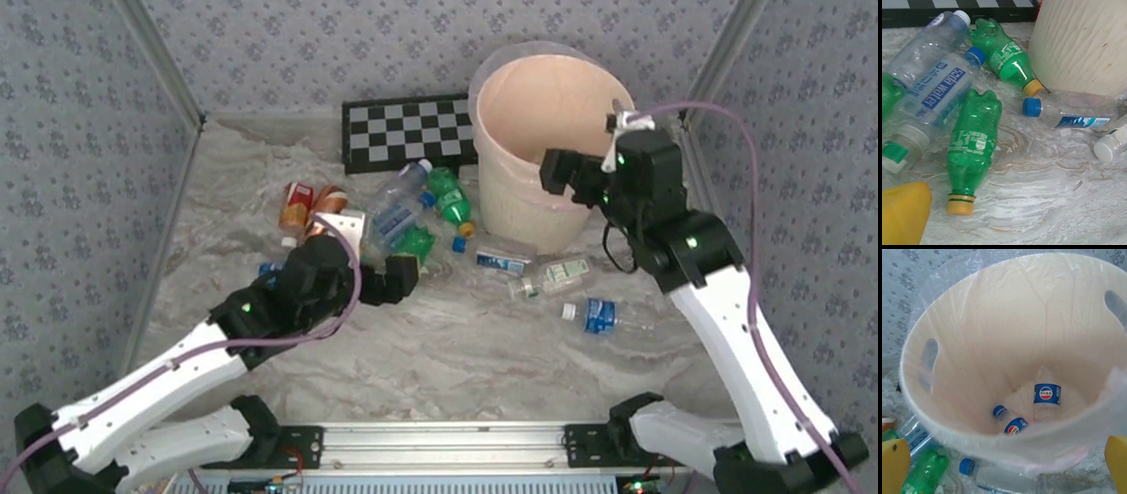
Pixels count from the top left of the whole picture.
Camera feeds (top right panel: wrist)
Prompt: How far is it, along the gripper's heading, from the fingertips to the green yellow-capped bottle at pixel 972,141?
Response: 15.1 cm.

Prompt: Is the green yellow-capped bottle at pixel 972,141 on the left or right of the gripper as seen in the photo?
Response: Left.

